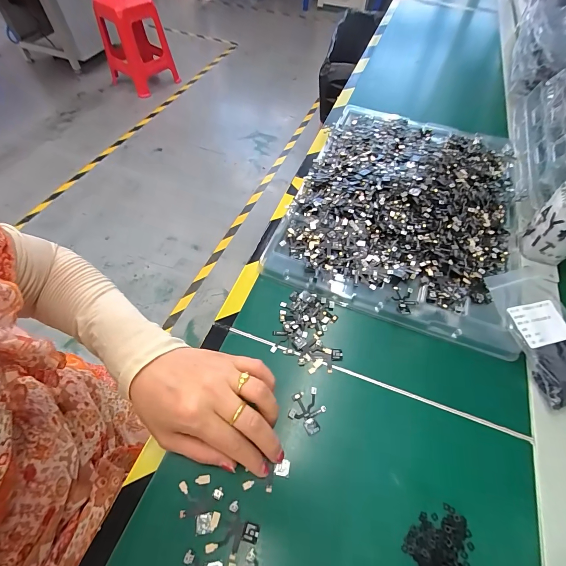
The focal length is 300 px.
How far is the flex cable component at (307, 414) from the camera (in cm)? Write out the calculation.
Endpoints: (311, 387), (311, 435)
True span ≈ 4.2 cm
Apparent span = 435 - 387 = 48 px
Depth = focal length * true span / apparent span = 300 * 4.2 / 48 = 26.2 cm
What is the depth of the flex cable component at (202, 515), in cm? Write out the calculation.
Endpoints: (199, 475), (199, 535)
True span ≈ 4.5 cm
Apparent span = 535 - 475 = 60 px
Depth = focal length * true span / apparent span = 300 * 4.5 / 60 = 22.5 cm
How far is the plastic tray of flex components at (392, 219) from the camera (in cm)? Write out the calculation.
Endpoints: (263, 263), (520, 348)
True span ≈ 35.1 cm
Apparent span = sqrt((520 - 263)^2 + (348 - 263)^2) = 271 px
Depth = focal length * true span / apparent span = 300 * 35.1 / 271 = 38.9 cm
